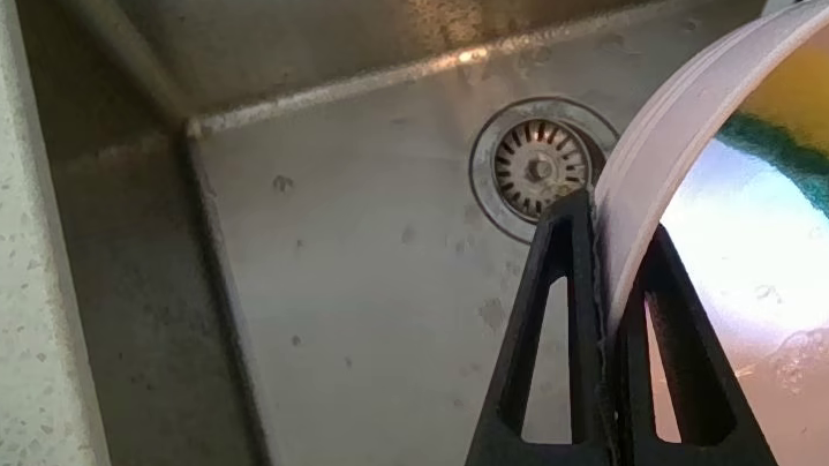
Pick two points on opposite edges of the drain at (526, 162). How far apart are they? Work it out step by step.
Actual size ≈ 10.3 cm
Opposite edges: (480, 204), (587, 109)
Size in pixels = √((587 - 480)² + (204 - 109)²) = 143 px
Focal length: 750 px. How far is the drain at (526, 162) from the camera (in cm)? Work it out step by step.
Distance = focal length × actual size / size in pixels = 750 × 10.3 / 143 = 54.0 cm
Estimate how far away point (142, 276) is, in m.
0.367
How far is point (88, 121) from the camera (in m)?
0.356
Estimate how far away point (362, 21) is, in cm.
47.5
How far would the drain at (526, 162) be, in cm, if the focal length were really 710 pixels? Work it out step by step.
Distance = focal length × actual size / size in pixels = 710 × 10.3 / 143 = 51.1 cm
